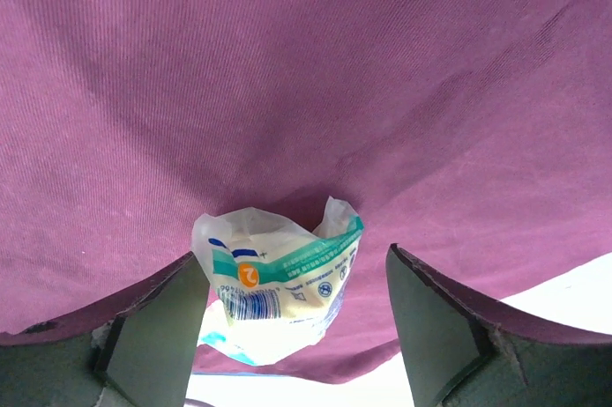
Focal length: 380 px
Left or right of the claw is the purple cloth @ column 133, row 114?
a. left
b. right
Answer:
a
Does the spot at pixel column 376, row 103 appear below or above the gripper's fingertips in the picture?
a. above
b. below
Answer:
a
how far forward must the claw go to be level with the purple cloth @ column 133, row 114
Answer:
0.5 cm.
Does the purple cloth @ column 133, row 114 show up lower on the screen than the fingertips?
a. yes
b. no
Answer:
b
